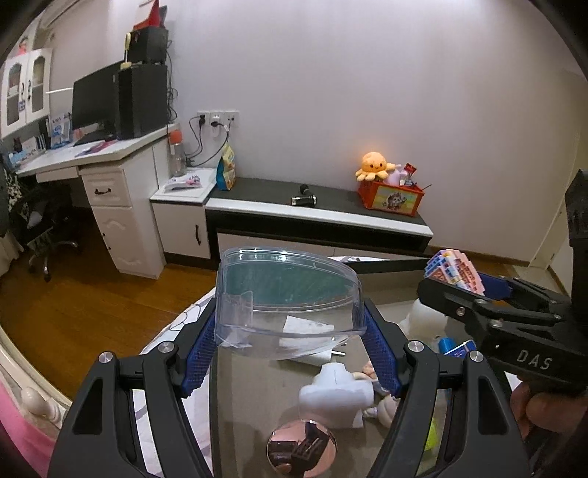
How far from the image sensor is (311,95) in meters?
0.99

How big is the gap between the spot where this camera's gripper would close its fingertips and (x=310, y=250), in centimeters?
97.6

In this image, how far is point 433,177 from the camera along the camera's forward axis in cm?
122.1

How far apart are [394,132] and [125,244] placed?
1.58m

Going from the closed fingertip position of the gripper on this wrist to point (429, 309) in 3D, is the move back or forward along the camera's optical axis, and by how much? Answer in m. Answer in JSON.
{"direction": "forward", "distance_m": 0.052}

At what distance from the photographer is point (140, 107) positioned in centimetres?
75.0

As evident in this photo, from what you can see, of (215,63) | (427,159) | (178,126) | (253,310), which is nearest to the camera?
(253,310)

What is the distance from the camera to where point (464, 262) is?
5.21 inches

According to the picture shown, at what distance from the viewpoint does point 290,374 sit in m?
0.19

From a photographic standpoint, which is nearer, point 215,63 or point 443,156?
point 215,63

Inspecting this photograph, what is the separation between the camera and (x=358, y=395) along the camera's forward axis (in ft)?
0.42

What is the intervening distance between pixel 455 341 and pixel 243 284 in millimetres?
279

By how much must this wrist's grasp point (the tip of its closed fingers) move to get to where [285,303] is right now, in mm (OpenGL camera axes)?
(-1, 13, 54)

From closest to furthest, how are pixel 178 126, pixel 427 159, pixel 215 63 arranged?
1. pixel 215 63
2. pixel 178 126
3. pixel 427 159

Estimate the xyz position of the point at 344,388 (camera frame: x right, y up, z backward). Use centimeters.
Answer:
(4.0, -10.5, -13.4)

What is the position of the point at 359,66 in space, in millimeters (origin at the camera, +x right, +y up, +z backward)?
(366, 911, -874)

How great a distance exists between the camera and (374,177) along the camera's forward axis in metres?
1.05

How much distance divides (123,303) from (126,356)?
31.2 centimetres

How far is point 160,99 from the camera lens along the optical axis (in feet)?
2.83

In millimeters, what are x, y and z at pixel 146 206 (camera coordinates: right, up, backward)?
(-690, 170, -931)

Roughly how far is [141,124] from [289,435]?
3.938ft

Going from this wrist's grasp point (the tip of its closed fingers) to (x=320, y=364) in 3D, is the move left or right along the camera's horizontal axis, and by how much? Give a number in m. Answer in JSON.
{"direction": "right", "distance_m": 0.029}

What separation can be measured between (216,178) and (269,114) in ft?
1.46

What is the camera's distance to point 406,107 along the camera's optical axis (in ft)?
3.23

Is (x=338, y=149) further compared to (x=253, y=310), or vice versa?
(x=338, y=149)

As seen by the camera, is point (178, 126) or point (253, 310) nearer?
point (253, 310)

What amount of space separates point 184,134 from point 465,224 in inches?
82.91
